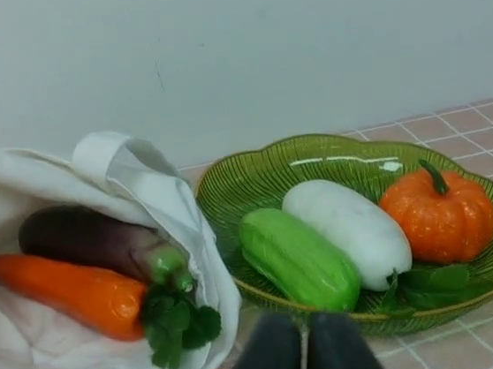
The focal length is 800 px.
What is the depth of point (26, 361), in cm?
45.9
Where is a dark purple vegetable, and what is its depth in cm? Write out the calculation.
Location: (85, 238)
Edges: (104, 267), (116, 218)
Span in pixels = sqrt((116 - 104)^2 + (267 - 218)^2) = 50 px
Actual span ≈ 3.1 cm
Depth = focal length * actual span / span in pixels = 800 * 3.1 / 50 = 49.6 cm
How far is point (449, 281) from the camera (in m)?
0.527
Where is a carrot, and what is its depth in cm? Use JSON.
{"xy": [72, 289], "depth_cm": 48.6}
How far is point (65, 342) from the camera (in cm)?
48.3
